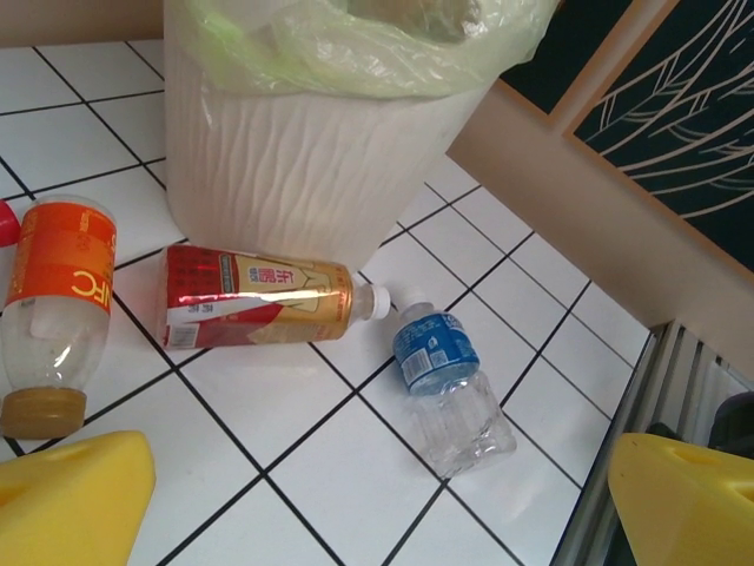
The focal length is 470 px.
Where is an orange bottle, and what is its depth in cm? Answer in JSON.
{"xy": [53, 313], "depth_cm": 27.9}
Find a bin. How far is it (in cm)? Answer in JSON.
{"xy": [306, 130], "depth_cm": 28.6}
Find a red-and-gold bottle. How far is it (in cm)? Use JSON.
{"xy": [253, 295], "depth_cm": 32.8}
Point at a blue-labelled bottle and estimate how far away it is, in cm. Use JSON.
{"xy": [448, 383], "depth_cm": 38.2}
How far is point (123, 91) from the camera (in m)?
0.501
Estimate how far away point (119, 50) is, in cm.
54.2
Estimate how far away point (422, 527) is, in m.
0.337
